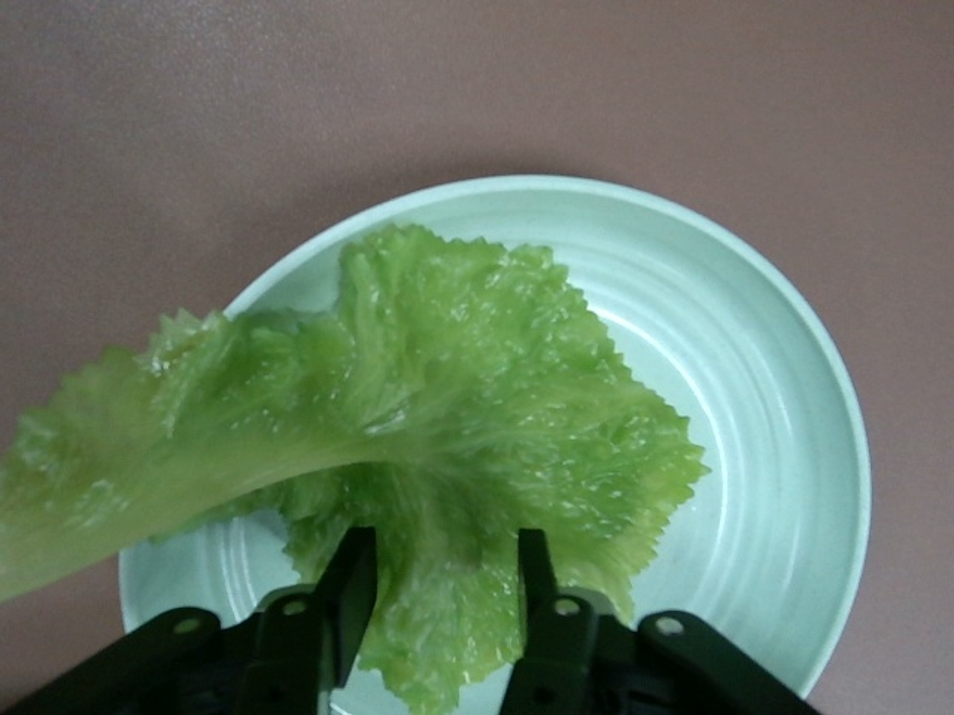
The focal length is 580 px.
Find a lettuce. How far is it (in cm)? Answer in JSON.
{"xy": [449, 416], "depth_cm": 13.6}
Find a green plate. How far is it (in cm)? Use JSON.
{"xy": [777, 431], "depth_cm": 16.8}
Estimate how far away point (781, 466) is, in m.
0.171
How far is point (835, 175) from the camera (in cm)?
17.3
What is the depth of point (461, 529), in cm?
14.2
